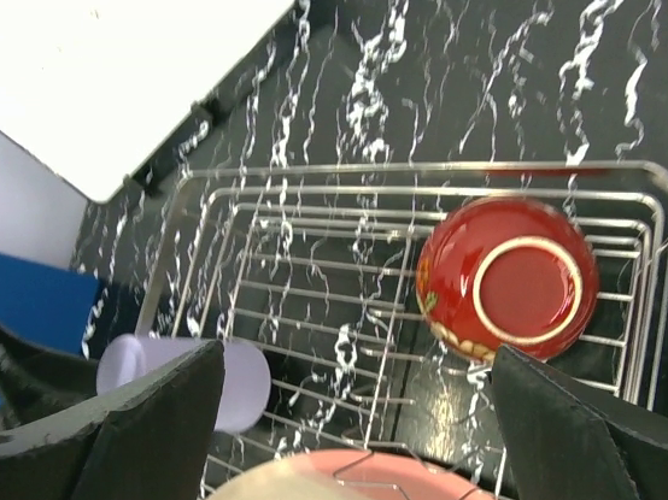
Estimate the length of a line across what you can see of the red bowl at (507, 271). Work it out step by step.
Physical size: about 10.8 cm
Edge pixels: (416, 279), (598, 279)
Apparent size = 598 - 416 = 182 px
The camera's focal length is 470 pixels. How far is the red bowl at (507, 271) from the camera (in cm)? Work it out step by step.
Distance = focal length * physical size / apparent size = 470 * 10.8 / 182 = 27.9 cm
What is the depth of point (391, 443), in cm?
39.8
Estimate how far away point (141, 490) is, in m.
0.096
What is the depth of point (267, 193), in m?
0.545
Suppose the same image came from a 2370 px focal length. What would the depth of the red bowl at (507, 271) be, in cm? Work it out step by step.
Distance = focal length * physical size / apparent size = 2370 * 10.8 / 182 = 140.6 cm
